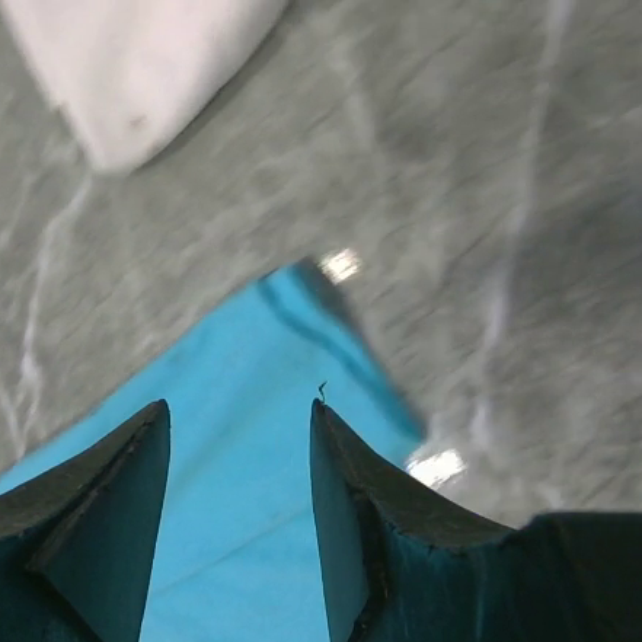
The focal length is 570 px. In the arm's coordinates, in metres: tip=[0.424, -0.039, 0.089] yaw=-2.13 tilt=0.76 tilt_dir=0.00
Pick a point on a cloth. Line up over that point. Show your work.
Cloth: pixel (235, 626)
Where the gripper would land: (336, 351)
Gap right in the image ≈ -0.047 m
Gap up in the image ≈ -0.143 m
Image right, in the arm's axes = (cos(yaw), sin(yaw)) = (cos(-2.13), sin(-2.13)) = (-0.531, -0.848)
Image up, in the arm's axes = (-sin(yaw), cos(yaw)) = (0.848, -0.531)
Move = gap right × image right + gap up × image up = -0.047 × (-0.531, -0.848) + (-0.143) × (0.848, -0.531) = (-0.096, 0.116) m
New position = tip + move = (0.424, -0.039) + (-0.096, 0.116) = (0.328, 0.077) m
Length of the move = √((-0.096)² + 0.116²) = 0.151 m
Lined up already (within 0.02 m)? 0.151 ≥ 0.02, so no
